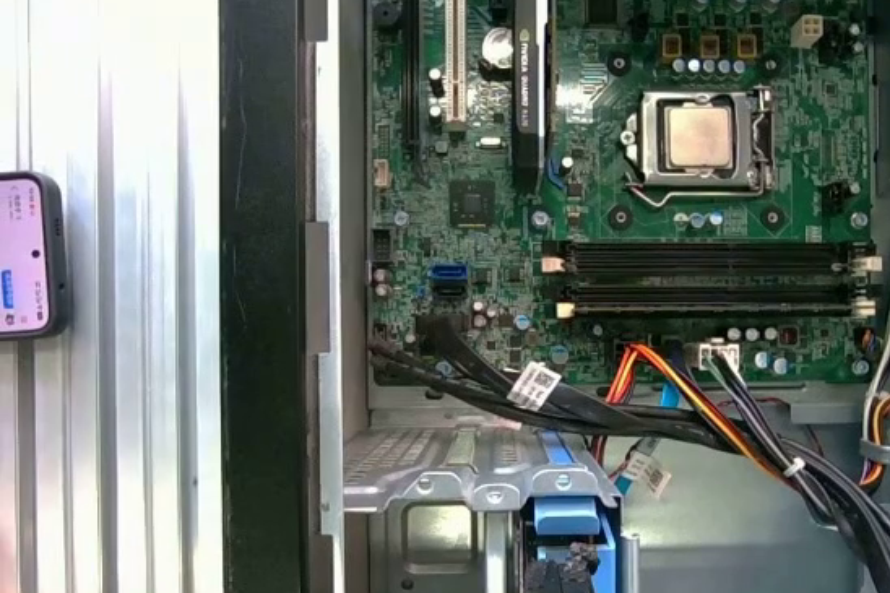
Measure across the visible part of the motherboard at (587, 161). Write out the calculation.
Physical size ≈ 24.6 cm
Edge pixels: (371, 161), (871, 161)
Size in the image = 871 - 371 = 500 px
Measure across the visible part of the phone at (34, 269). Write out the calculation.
Physical size ≈ 7.9 cm
Edge pixels: (34, 173), (34, 337)
Size in the image = 337 - 173 = 164 px
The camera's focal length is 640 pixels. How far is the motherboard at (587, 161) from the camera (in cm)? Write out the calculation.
Distance from the camera = focal length * physical size / size in the image = 640 * 24.6 / 500 = 31.5 cm
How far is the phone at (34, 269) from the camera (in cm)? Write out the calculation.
Distance from the camera = focal length * physical size / size in the image = 640 * 7.9 / 164 = 30.8 cm
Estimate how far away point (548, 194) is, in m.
0.310
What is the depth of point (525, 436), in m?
0.262
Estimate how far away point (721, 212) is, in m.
0.308
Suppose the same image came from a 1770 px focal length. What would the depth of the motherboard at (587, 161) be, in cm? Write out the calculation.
Distance from the camera = focal length * physical size / size in the image = 1770 * 24.6 / 500 = 87.1 cm
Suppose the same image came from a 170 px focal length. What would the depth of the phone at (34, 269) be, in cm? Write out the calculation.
Distance from the camera = focal length * physical size / size in the image = 170 * 7.9 / 164 = 8.2 cm
